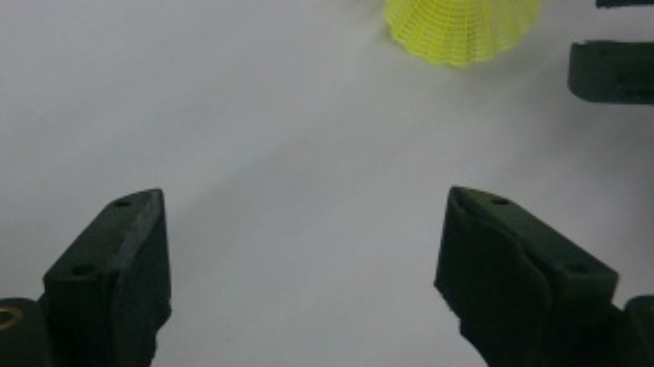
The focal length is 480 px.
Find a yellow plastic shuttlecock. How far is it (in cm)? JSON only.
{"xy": [459, 16], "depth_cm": 23.4}
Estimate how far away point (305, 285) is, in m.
0.215
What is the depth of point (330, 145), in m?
0.226
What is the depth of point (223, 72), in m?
0.224
